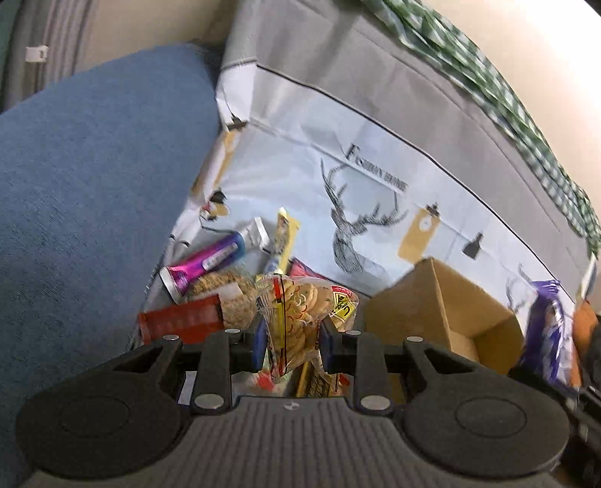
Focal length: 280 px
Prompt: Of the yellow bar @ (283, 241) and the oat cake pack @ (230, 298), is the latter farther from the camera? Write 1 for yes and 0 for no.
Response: 0

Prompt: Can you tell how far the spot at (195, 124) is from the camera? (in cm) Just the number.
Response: 25.6

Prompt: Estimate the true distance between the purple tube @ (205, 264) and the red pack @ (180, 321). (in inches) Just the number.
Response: 3.0

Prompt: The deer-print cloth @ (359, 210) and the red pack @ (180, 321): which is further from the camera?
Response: deer-print cloth

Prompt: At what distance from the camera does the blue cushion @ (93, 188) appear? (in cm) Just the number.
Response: 12.4

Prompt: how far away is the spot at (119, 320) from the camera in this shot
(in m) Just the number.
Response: 0.129

